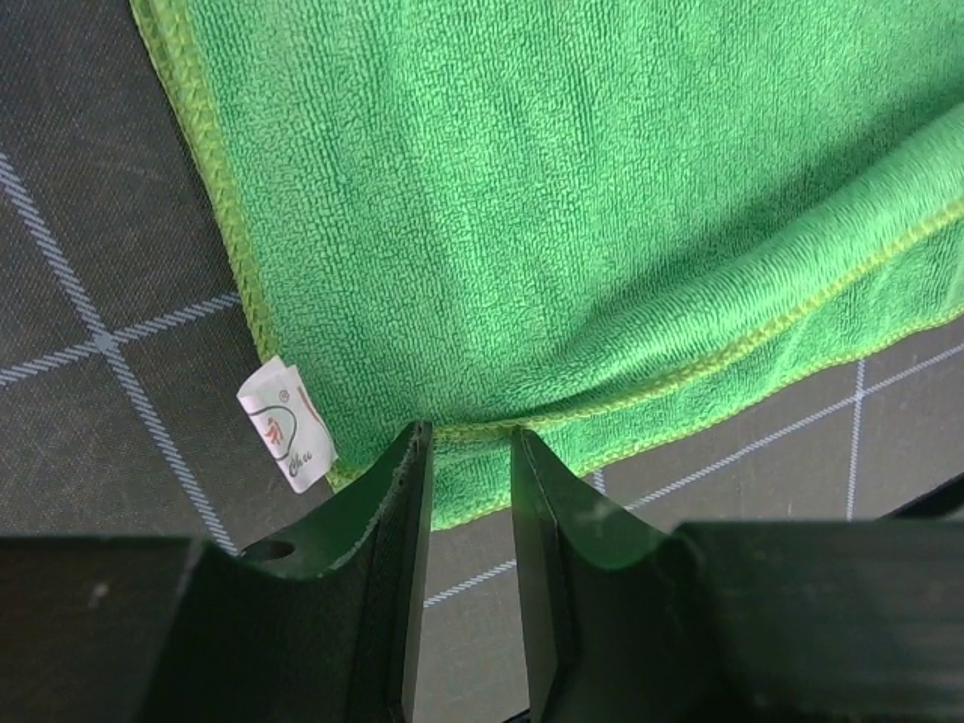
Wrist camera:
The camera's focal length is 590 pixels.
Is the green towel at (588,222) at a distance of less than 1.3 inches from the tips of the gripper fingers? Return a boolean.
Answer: False
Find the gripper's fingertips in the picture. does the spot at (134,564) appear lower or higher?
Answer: Lower
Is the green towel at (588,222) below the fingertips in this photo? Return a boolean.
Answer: False
